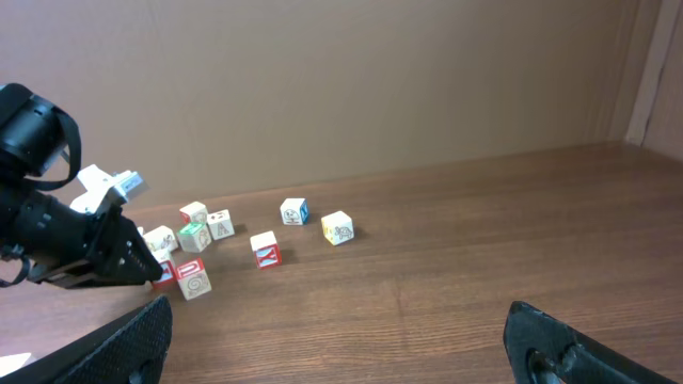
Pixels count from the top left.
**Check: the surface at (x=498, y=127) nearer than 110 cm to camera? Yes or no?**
Yes.

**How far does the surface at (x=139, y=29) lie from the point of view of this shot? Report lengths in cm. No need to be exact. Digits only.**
52

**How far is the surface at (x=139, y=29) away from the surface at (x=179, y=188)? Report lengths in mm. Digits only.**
269

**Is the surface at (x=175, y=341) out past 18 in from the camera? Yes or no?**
No.

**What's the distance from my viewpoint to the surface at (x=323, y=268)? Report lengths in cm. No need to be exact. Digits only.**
41

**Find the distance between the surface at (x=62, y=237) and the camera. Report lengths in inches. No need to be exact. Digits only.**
12

